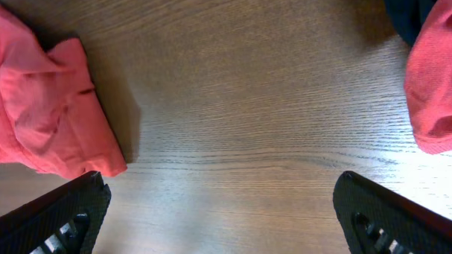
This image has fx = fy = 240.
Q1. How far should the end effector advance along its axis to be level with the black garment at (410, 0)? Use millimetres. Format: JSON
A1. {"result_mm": 80}

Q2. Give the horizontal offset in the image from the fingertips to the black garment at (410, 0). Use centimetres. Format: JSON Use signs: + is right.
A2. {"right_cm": 10.7}

